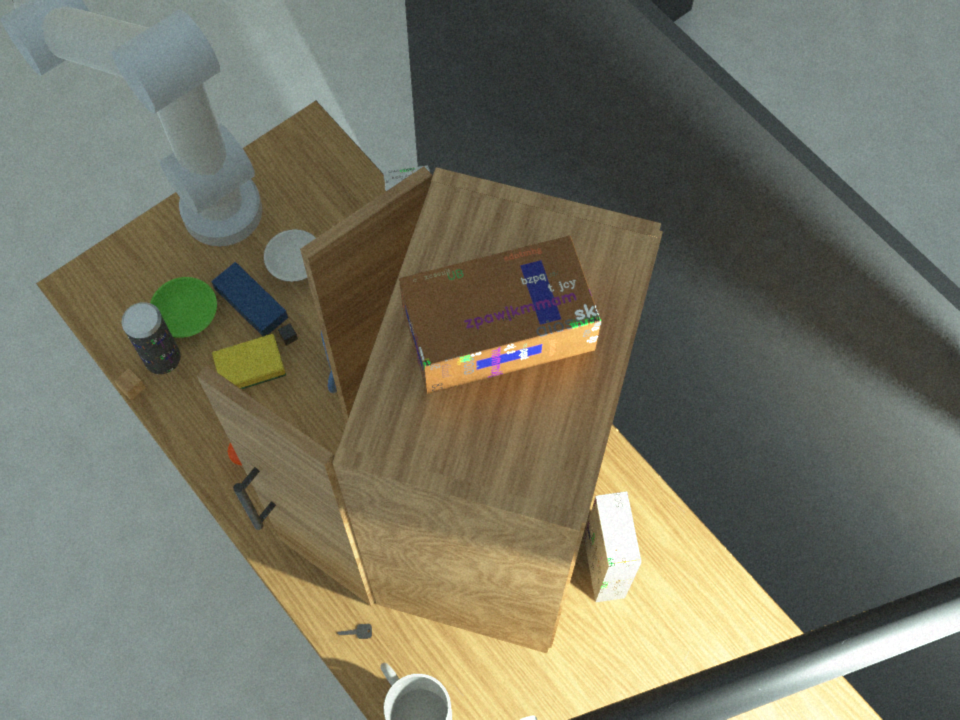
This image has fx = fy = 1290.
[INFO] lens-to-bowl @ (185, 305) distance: 1.89 m
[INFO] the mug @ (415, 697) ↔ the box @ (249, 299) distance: 0.61 m
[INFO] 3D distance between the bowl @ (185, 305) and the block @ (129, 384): 0.15 m
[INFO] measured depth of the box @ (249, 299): 1.87 m
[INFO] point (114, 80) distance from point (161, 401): 1.46 m
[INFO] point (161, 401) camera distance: 1.83 m
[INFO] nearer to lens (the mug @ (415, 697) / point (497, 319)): point (497, 319)
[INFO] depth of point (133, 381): 1.82 m
